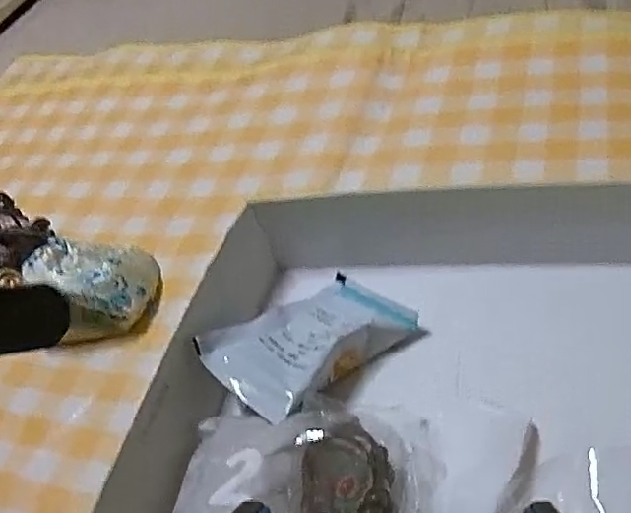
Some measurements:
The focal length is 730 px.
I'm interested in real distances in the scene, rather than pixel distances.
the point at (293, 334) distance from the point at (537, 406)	127 millimetres
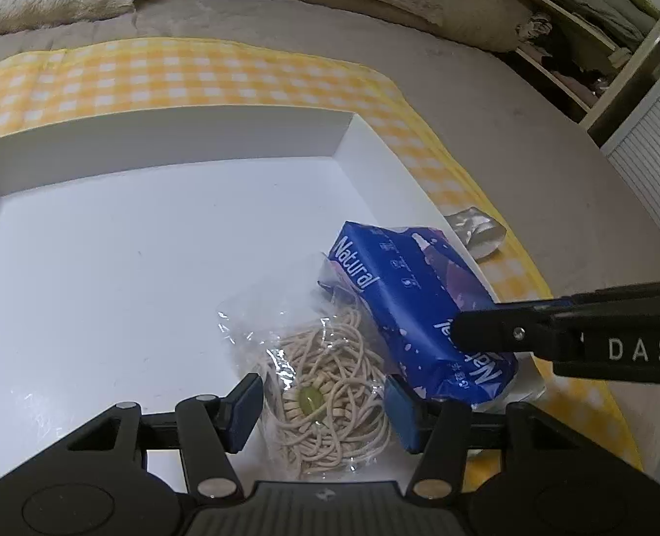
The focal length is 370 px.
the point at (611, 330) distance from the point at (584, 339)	10 millimetres
